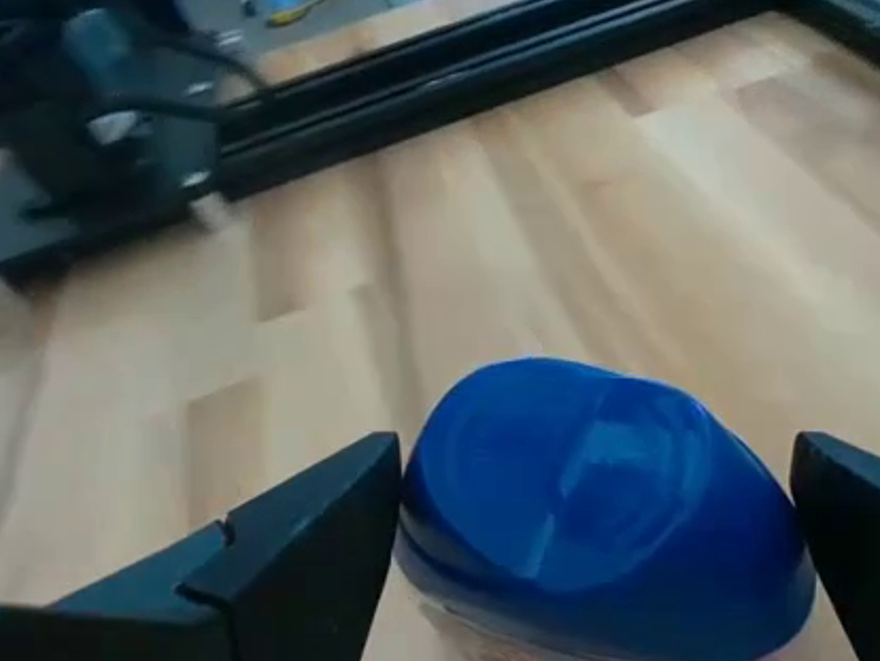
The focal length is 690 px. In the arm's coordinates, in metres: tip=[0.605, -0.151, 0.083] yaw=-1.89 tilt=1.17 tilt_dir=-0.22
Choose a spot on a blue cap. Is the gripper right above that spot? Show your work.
Blue cap: at (598, 534)
Where the gripper would land: (606, 457)
Offset right in the image ≈ 0.000 m
Offset up in the image ≈ -0.018 m
Image right, in the arm's axes = (cos(yaw), sin(yaw)) = (cos(-1.89), sin(-1.89)) = (-0.314, -0.949)
Image up, in the arm's axes = (-sin(yaw), cos(yaw)) = (0.949, -0.314)
Move = offset right × image right + offset up × image up = 0.000 × (-0.314, -0.949) + (-0.018) × (0.949, -0.314) = (-0.017, 0.006) m
New position = tip + move = (0.605, -0.151) + (-0.017, 0.006) = (0.588, -0.145) m
Distance to move = √((-0.017)² + 0.006²) = 0.018 m
Lined up (within 0.02 m)? 0.018 < 0.02, so yes
